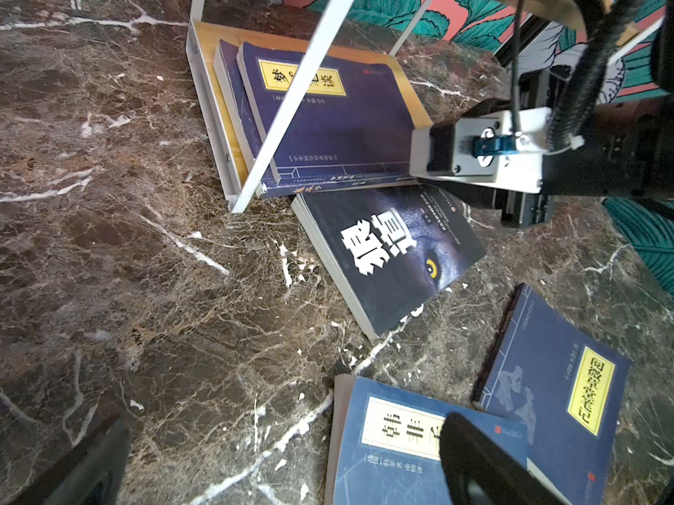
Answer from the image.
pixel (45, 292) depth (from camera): 7.2 inches
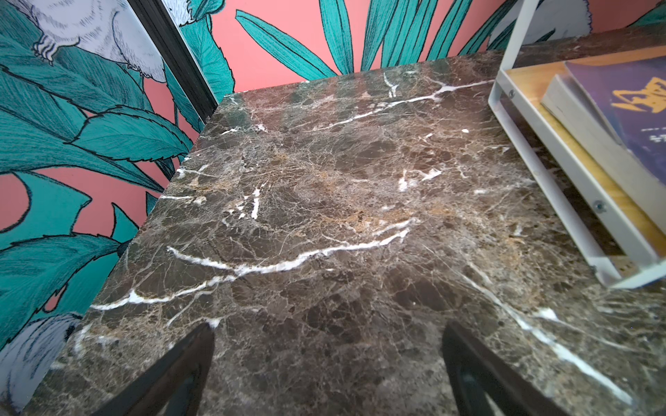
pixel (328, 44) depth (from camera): 14.4 inches
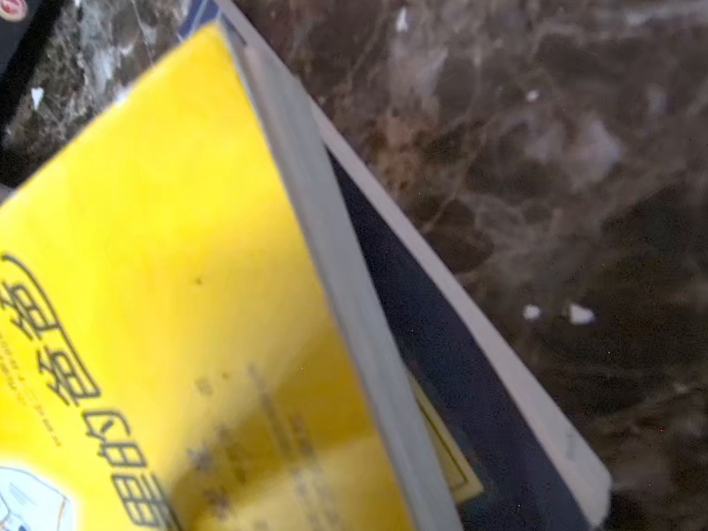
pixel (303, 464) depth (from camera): 2.9 inches
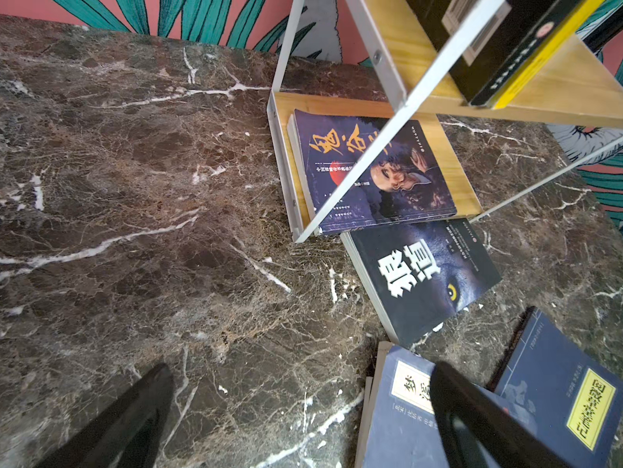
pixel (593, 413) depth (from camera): 13.8 inches
